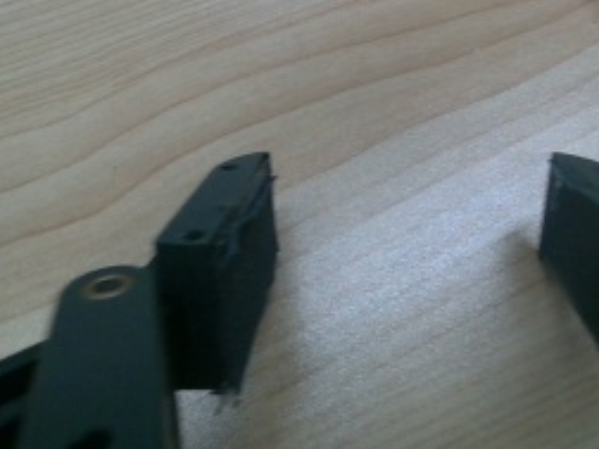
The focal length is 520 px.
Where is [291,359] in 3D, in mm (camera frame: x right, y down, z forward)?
(-1, 26, 103)

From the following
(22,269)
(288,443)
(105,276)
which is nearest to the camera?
(105,276)

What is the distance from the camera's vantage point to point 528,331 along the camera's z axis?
0.323ft

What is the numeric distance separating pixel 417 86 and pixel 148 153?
6.5cm

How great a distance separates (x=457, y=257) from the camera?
10.6cm

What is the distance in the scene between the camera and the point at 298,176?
4.63 inches

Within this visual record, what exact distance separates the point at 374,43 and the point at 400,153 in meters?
0.033

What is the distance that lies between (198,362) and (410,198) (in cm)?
5.8

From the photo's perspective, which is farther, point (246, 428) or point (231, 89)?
point (231, 89)

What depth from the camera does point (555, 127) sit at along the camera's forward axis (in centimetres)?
11.5

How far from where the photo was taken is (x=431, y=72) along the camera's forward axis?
12.4 cm

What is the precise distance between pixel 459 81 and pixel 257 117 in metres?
0.050

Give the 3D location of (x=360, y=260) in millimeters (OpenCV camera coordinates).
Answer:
(13, 7, 108)

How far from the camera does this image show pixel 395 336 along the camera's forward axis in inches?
4.00

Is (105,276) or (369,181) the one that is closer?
(105,276)

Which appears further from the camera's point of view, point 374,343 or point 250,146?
point 250,146

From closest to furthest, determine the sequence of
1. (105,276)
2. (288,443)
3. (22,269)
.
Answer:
(105,276)
(288,443)
(22,269)

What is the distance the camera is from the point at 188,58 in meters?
0.134

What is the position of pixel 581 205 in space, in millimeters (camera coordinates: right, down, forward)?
(45, -3, 77)

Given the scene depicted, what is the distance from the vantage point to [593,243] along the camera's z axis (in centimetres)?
7.5

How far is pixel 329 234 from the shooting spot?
112 millimetres

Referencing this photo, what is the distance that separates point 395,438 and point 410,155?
0.060m
